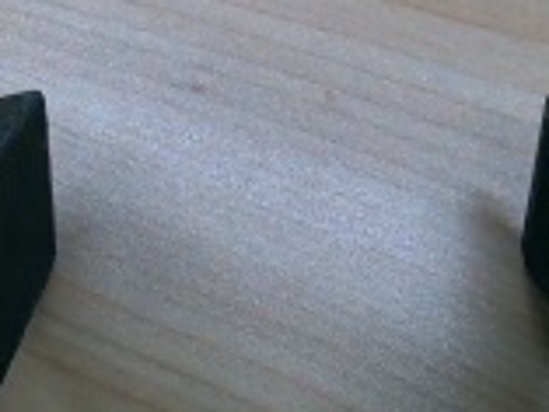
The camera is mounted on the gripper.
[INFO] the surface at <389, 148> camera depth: 113 mm.
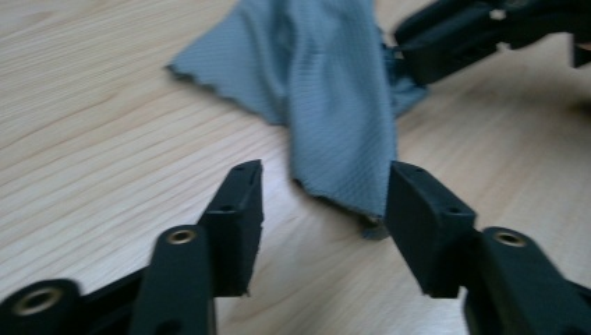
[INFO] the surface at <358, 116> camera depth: 147 mm.
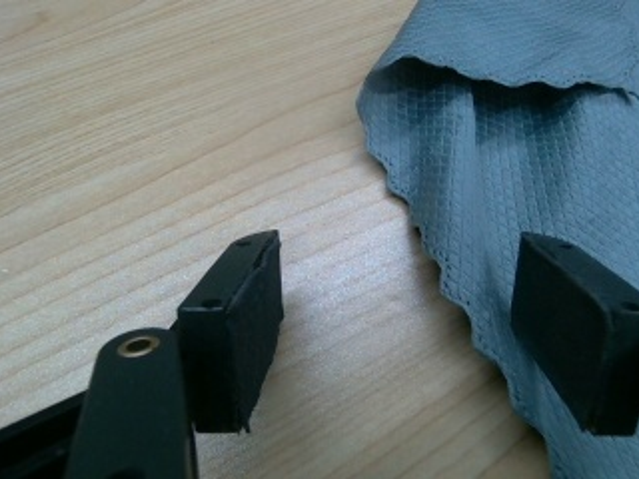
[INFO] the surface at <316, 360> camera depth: 103 mm.
